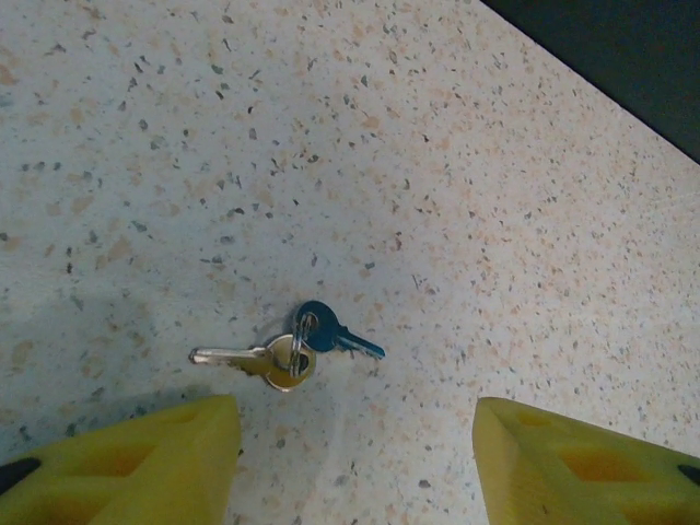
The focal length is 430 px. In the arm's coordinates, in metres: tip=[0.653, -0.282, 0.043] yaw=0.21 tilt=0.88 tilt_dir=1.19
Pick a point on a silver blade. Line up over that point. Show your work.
Silver blade: at (246, 357)
Where the gripper would land: (311, 408)
Error right in the image ≈ -0.019 m
Error up in the image ≈ 0.013 m
Image right, in the arm's axes = (cos(yaw), sin(yaw)) = (cos(0.21), sin(0.21)) = (0.978, 0.208)
Image up, in the arm's axes = (-sin(yaw), cos(yaw)) = (-0.208, 0.978)
Move = error right * image right + error up * image up = -0.019 * (0.978, 0.208) + 0.013 * (-0.208, 0.978) = (-0.021, 0.009) m
Target = tip + move = (0.653, -0.282) + (-0.021, 0.009) = (0.632, -0.273) m
Length of the move = sqrt((-0.021)^2 + 0.009^2) = 0.023 m
Lined up already (within 0.02 m)? 0.023 >= 0.02, so no
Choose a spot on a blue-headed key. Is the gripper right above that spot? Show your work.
Blue-headed key: at (328, 331)
Where the gripper would land: (311, 408)
Error right in the image ≈ 0.003 m
Error up in the image ≈ 0.020 m
Image right, in the arm's axes = (cos(yaw), sin(yaw)) = (cos(0.21), sin(0.21)) = (0.978, 0.208)
Image up, in the arm's axes = (-sin(yaw), cos(yaw)) = (-0.208, 0.978)
Move = error right * image right + error up * image up = 0.003 * (0.978, 0.208) + 0.020 * (-0.208, 0.978) = (-0.001, 0.020) m
Target = tip + move = (0.653, -0.282) + (-0.001, 0.020) = (0.652, -0.262) m
Length of the move = sqrt((-0.001)^2 + 0.020^2) = 0.02002 m
Lined up (within 0.02 m)? 0.02002 >= 0.02, so no
